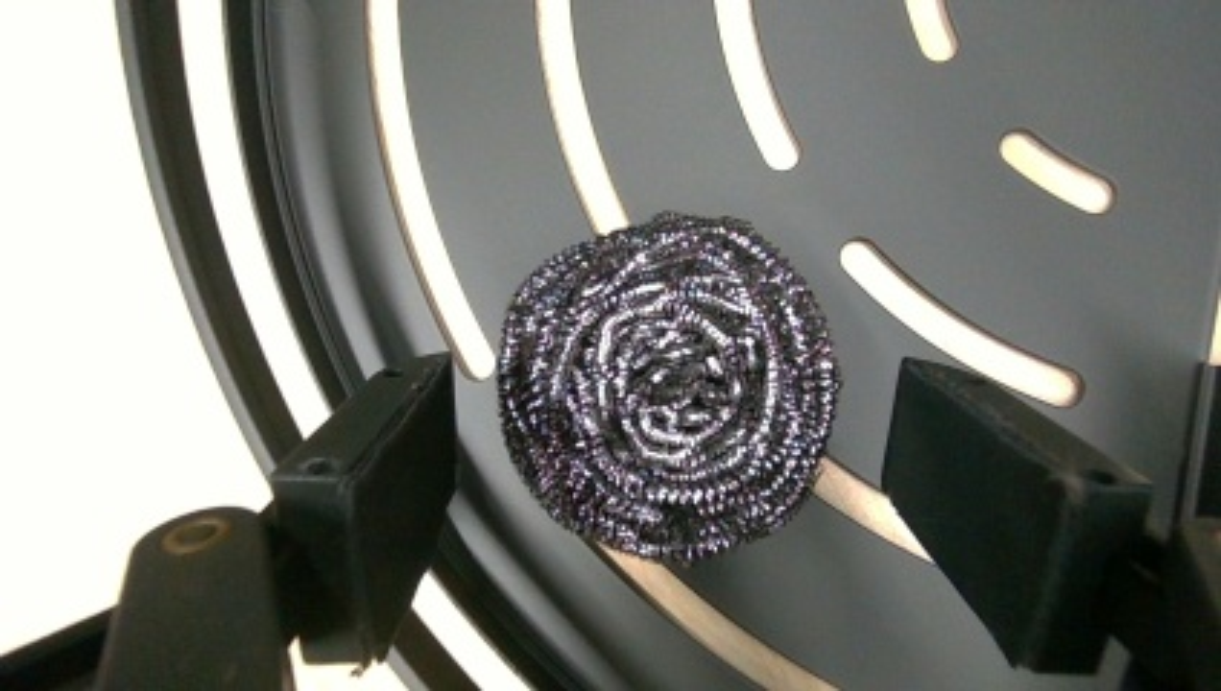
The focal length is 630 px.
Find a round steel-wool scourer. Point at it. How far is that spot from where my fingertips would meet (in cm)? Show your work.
Where the fingertips would meet: pixel (659, 381), depth ~ 11.2 cm
Round steel-wool scourer: pixel (666, 375), depth ~ 9.7 cm
Forward = object depth - fingertip depth = 9.7 - 11.2 = -1.5 cm
Right of the fingertips ~ 0.0 cm
Down from the fingertips ~ -0.2 cm
Total distance = sqrt(forward**2 + right**2 + down**2) = sqrt((-1.5)**2 + 0.0**2 + (-0.2)**2) = 1.5 cm
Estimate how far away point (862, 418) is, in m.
0.135
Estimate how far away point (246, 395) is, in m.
0.094
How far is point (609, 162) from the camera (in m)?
0.141
